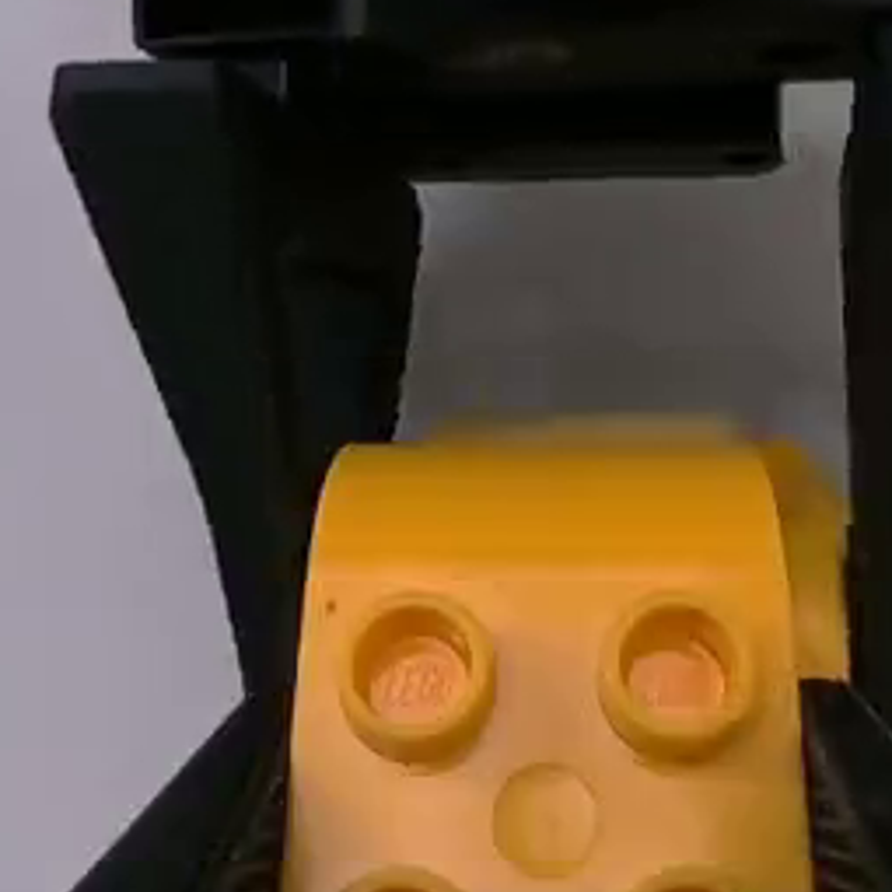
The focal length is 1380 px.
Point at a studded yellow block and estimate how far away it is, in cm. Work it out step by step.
Pixel: (543, 848)
Opposite edges: (295, 751), (799, 763)
Size in the image = sqrt((799 - 295)^2 + (763 - 751)^2) = 504 px
True size: about 3.1 cm
Distance from the camera = focal length * true size / size in the image = 1380 * 3.1 / 504 = 8.5 cm
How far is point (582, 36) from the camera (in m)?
0.127
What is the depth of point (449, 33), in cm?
12.7
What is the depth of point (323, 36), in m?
0.127
